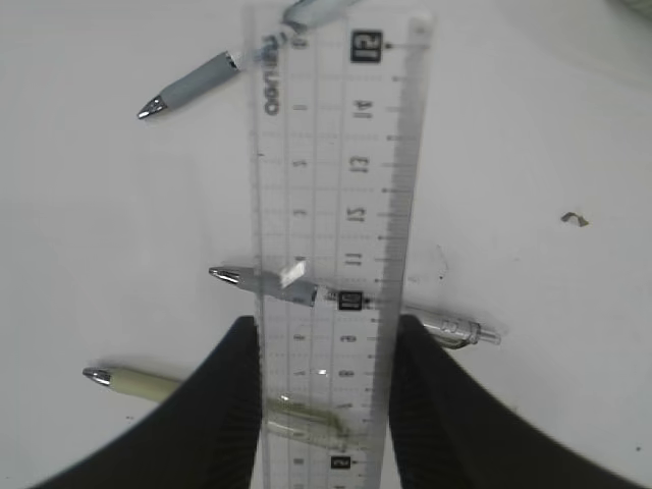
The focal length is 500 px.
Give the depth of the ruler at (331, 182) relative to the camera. The ruler at (331, 182) sits about 96 mm away.
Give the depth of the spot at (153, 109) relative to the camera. The spot at (153, 109) sits about 254 mm away.
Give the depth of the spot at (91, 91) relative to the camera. The spot at (91, 91) sits about 264 mm away.
